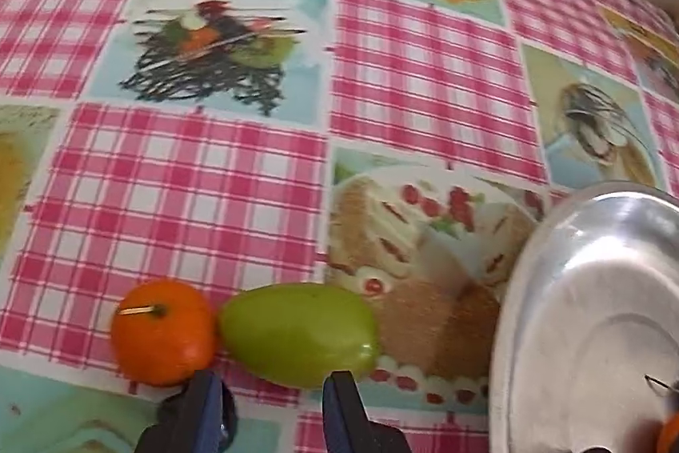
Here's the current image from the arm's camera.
The green fruit @ <291, 332> is how far from the camera?
It's 15.1 centimeters away.

What is the real-world size of the green fruit @ <291, 332> at its longest?
It measures roughly 5.0 centimeters.

Test: the green fruit @ <291, 332> width greater than 1.6 centimeters? (yes/no)
yes

